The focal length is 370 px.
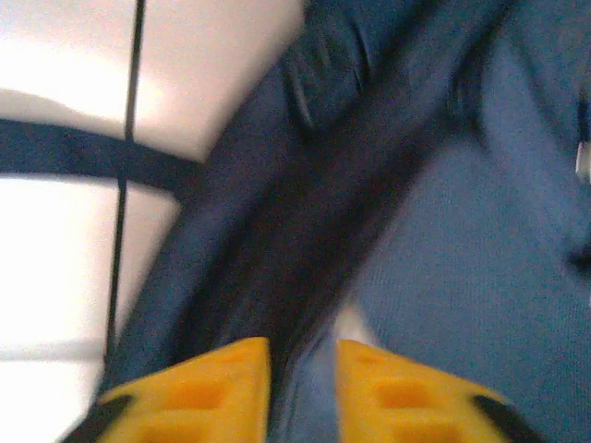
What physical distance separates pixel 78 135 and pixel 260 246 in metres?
0.100

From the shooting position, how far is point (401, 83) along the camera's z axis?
0.203 meters

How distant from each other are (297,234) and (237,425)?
0.133m

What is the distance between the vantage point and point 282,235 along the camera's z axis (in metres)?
0.187

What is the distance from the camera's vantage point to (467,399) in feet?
0.207

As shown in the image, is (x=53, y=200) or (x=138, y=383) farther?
(x=53, y=200)

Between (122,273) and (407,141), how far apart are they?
0.551 ft

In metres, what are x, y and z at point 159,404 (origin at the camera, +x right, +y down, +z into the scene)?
(-0.023, 0.031, 0.061)

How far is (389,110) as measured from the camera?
0.203 meters

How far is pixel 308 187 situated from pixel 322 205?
0.039ft

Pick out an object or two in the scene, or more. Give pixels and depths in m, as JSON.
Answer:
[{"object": "loose navy strap", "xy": [74, 152], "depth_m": 0.166}]

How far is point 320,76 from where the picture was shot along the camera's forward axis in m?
0.196

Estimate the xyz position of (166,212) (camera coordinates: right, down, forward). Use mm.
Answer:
(-64, -6, 183)

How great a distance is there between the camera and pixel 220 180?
187mm

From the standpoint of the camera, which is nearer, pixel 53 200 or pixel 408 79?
pixel 53 200

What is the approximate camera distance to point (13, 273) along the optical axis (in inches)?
6.54

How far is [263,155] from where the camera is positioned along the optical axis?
0.632 feet

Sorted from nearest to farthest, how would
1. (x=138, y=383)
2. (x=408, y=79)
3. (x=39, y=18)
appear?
(x=138, y=383) → (x=39, y=18) → (x=408, y=79)
